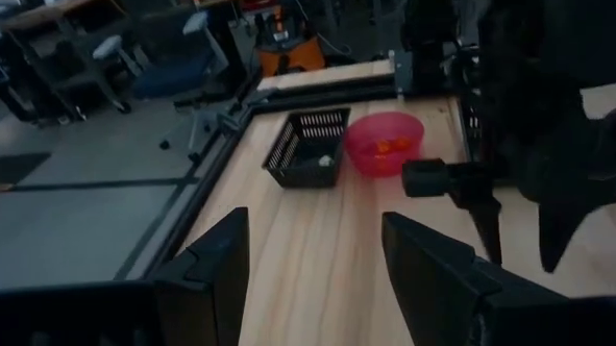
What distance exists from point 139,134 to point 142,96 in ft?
2.965

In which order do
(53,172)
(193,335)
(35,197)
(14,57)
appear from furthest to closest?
(14,57) → (53,172) → (35,197) → (193,335)

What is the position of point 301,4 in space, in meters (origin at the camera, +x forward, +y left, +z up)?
(2.662, 0.050, 1.339)

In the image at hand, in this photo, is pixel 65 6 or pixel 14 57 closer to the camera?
pixel 65 6

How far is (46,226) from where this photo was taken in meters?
2.144

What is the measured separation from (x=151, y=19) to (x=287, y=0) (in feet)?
3.343

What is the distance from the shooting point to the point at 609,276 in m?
0.315

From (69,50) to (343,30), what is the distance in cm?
270.8

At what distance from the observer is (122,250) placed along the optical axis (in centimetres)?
180.0

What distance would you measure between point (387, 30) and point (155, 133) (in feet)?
6.828

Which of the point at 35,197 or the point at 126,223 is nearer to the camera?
the point at 126,223

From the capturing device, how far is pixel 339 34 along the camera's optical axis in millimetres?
3110

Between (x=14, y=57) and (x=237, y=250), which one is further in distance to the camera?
(x=14, y=57)

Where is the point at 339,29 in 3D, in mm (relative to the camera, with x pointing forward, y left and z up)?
(2971, -276, 1268)

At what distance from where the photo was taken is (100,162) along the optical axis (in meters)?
2.673

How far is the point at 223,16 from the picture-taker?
2.741 m

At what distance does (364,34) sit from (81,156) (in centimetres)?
268.4

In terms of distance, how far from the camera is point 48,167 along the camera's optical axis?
280.2cm

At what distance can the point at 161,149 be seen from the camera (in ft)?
8.485

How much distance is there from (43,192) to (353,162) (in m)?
2.869

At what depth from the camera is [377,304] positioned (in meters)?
0.347

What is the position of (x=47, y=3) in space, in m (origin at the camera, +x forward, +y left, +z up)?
(3.162, 2.498, 1.624)

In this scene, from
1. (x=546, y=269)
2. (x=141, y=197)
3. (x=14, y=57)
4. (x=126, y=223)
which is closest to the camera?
(x=546, y=269)
